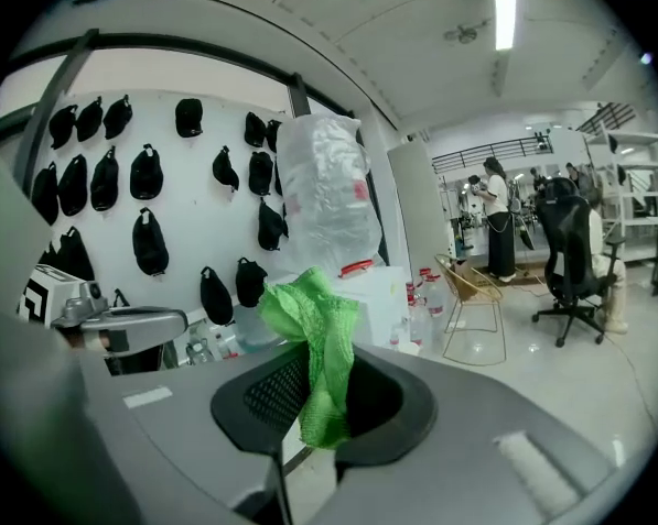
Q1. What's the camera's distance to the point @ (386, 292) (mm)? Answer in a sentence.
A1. Seen from the camera, the point @ (386, 292) lies at a depth of 411 mm.

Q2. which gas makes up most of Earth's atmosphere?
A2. nitrogen

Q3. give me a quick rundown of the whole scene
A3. A wrist or gripper camera looks out over a bright indoor workspace, with a crumpled textile held at the gripper. Rows of dark bags hang on a white wall at left, next to a big clear plastic bag. On the right there are chairs, shelving and people in the background.

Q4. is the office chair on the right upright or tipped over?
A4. It's upright on its base.

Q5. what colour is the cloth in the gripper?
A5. bright green

